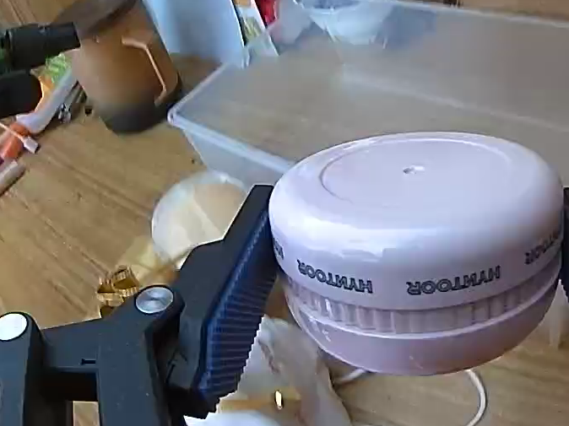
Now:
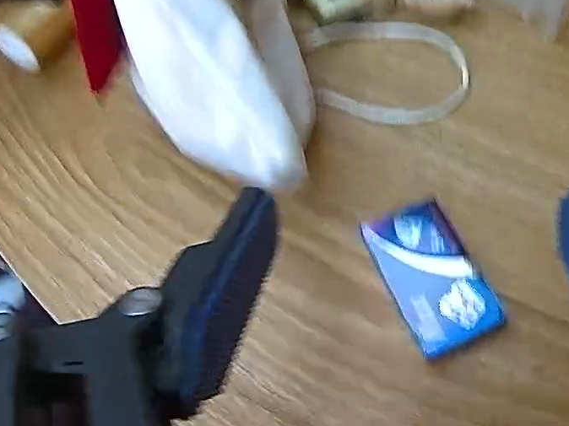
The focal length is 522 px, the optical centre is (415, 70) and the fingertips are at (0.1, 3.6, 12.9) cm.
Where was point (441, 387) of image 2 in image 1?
out of view
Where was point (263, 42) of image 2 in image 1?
[310, 422]
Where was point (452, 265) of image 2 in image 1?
out of view
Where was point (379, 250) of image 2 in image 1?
out of view
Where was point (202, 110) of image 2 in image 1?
out of view
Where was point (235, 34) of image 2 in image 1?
out of view
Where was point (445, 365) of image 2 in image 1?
out of view
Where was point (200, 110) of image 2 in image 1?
out of view
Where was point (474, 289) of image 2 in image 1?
out of view
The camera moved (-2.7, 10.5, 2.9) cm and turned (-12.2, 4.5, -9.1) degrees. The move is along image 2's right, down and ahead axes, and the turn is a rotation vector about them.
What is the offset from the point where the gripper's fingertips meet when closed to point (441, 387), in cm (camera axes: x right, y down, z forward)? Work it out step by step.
Same point in image 1: out of view, so can't triangulate
Depth: about 13.0 cm
Right of the camera: about 0.7 cm
Down from the camera: about 9.1 cm
From the fingertips = (right, down, depth) - fingertips = (0.7, 9.1, 13.0) - (0.1, 3.6, 12.9) = (0.6, 5.5, 0.1) cm
Between the fingers? no
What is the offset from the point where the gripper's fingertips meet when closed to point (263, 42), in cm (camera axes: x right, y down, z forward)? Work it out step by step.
Same point in image 1: (310, 422)
Lens distortion: too large to triangulate
Depth: about 17.0 cm
Right of the camera: about -5.1 cm
Down from the camera: about -1.0 cm
From the fingertips = (right, down, depth) - fingertips = (-5.1, -1.0, 17.0) - (0.1, 3.6, 12.9) = (-5.2, -4.6, 4.1) cm
Between the fingers? no
